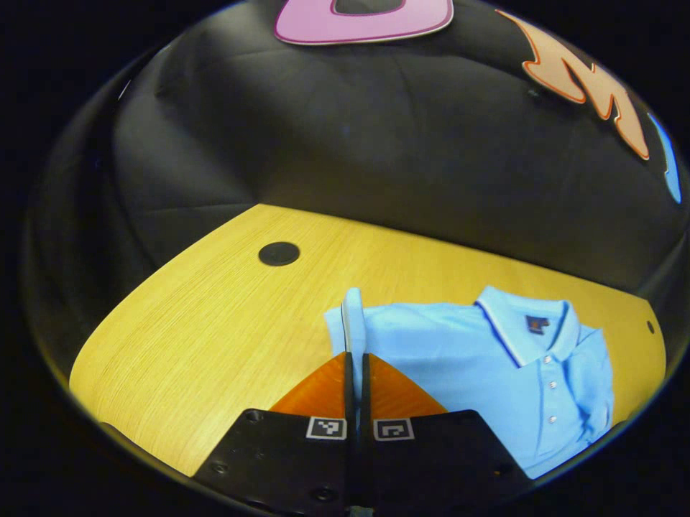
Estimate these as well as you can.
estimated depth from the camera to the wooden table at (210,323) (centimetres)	18
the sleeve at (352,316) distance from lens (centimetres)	17
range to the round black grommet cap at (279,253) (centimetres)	27
